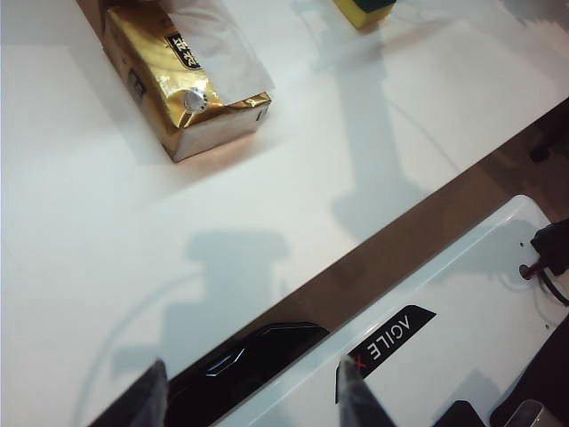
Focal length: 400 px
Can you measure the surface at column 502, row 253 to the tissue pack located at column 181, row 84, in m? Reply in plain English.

That's roughly 0.426 m.

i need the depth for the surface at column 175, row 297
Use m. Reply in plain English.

The surface at column 175, row 297 sits about 0.348 m away.

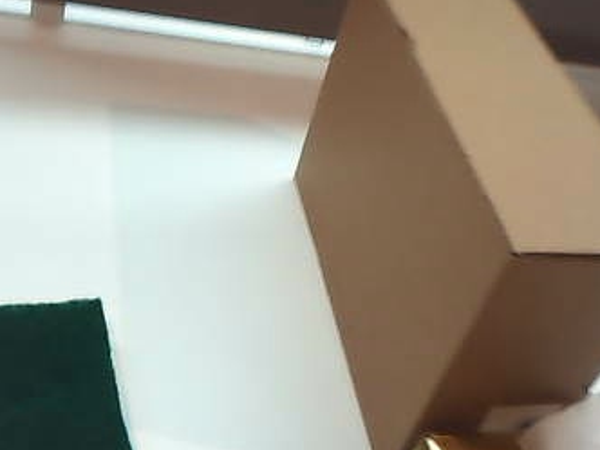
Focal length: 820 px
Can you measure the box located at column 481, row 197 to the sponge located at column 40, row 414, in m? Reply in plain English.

That's roughly 0.211 m.

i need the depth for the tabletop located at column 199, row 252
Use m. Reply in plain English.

The tabletop located at column 199, row 252 sits about 0.504 m away.

